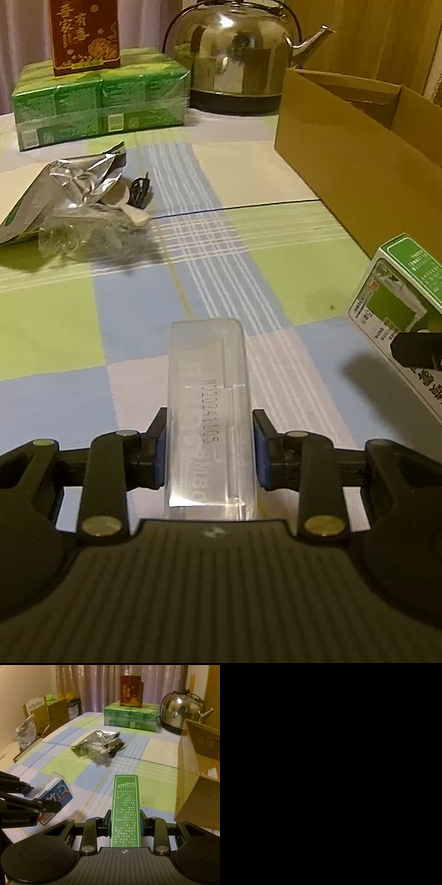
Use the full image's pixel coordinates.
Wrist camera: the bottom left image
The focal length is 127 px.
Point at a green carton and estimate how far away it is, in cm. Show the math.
Position in the image: (125, 810)
Opposite edges: (111, 811), (140, 811)
Span in the image = 140 − 111 = 29 px
Real span ≈ 2.8 cm
Depth = focal length × real span / span in the image = 127 × 2.8 / 29 = 12.3 cm
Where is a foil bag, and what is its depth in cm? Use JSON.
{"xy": [98, 741], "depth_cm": 42.5}
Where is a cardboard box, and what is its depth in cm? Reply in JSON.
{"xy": [215, 800], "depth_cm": 17.2}
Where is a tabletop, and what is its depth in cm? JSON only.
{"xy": [84, 766], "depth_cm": 36.5}
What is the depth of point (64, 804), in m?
0.190
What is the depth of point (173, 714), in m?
0.523
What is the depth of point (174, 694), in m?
0.504
